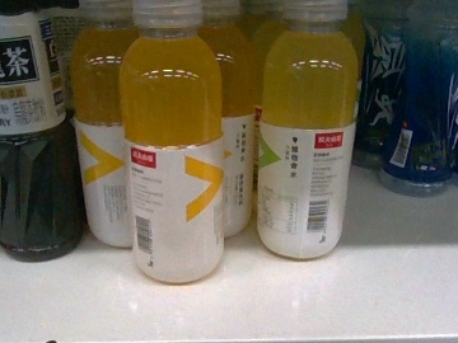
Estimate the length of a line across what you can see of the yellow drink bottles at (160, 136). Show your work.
Real size ≈ 6.0 cm
Edge pixels: (125, 138), (221, 133)
Apparent size = √((221 − 125)² + (138 − 133)²) = 96 px
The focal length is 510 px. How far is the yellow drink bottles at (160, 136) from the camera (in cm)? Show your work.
Depth = focal length × real size ÷ apparent size = 510 × 6.0 ÷ 96 = 31.9 cm
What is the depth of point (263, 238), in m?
0.387
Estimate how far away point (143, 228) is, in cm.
33.3
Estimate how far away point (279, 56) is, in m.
0.326
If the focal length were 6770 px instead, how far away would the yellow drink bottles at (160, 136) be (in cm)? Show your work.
Depth = focal length × real size ÷ apparent size = 6770 × 6.0 ÷ 96 = 423.1 cm
